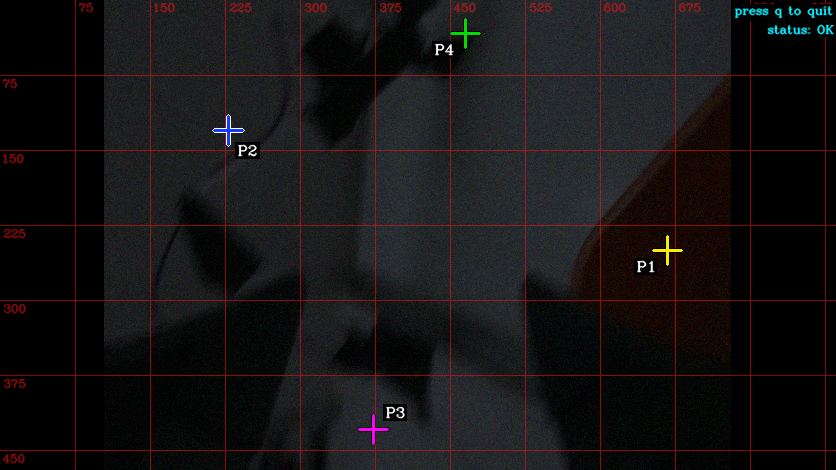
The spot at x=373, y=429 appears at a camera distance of 82 centimeters.
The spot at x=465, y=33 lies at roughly 61 centimeters from the camera.
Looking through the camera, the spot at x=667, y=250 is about 28 centimeters away.
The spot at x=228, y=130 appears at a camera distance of 79 centimeters.
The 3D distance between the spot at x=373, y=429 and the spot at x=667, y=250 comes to 73 centimeters.
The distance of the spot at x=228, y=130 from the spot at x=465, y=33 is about 52 centimeters.
